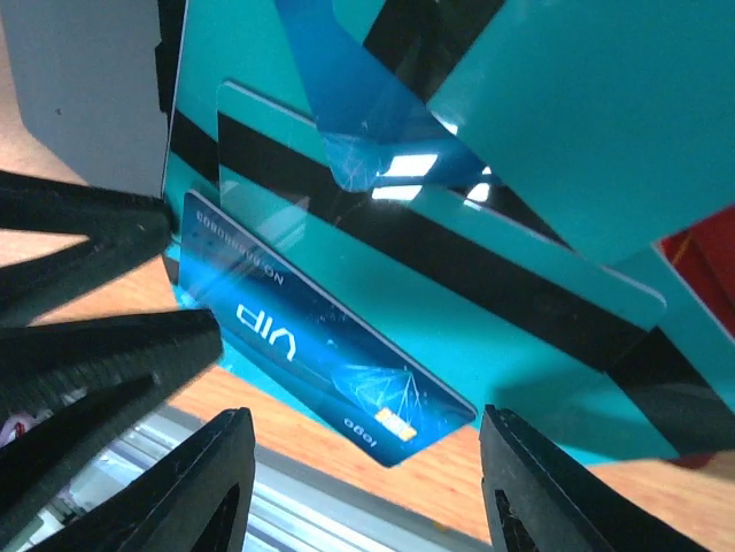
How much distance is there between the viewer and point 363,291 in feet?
0.321

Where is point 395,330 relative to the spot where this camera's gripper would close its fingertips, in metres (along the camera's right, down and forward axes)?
(0.006, -0.021, 0.005)

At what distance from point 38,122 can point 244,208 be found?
78mm

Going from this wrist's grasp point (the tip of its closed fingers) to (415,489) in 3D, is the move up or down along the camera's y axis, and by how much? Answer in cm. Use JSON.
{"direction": "down", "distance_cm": 3.4}

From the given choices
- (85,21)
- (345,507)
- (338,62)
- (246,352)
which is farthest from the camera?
(345,507)

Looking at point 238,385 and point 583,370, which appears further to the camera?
point 238,385

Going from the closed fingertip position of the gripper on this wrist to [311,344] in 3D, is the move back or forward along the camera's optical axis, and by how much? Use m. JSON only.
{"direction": "forward", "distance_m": 0.024}

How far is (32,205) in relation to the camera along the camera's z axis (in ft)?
0.325

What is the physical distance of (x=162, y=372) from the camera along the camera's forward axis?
0.094 meters

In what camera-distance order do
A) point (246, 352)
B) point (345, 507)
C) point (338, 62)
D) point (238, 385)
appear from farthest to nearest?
point (345, 507)
point (238, 385)
point (246, 352)
point (338, 62)

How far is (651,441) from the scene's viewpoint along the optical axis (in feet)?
0.269

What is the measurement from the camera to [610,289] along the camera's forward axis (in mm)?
69

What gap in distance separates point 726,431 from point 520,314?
0.037m

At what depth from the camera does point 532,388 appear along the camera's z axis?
0.089 m

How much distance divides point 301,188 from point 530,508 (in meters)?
0.070

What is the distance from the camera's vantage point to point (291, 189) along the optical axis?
0.091m

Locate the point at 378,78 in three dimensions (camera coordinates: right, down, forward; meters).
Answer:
(0.002, -0.029, 0.067)

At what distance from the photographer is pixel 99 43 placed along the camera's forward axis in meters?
0.097

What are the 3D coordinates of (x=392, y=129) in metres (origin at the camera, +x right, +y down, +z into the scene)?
(0.004, -0.023, 0.071)

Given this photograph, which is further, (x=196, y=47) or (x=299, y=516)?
(x=299, y=516)

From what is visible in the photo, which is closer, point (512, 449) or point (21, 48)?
point (512, 449)

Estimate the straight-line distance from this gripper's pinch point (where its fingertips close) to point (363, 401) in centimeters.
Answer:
2.8

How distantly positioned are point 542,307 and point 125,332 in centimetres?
7.6

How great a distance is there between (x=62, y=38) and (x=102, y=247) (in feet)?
0.162

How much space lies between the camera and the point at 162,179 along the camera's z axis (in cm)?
11.4

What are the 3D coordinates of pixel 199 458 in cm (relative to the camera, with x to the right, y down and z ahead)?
(-2.6, 2.9, 7.1)

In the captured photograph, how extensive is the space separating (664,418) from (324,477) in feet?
0.522
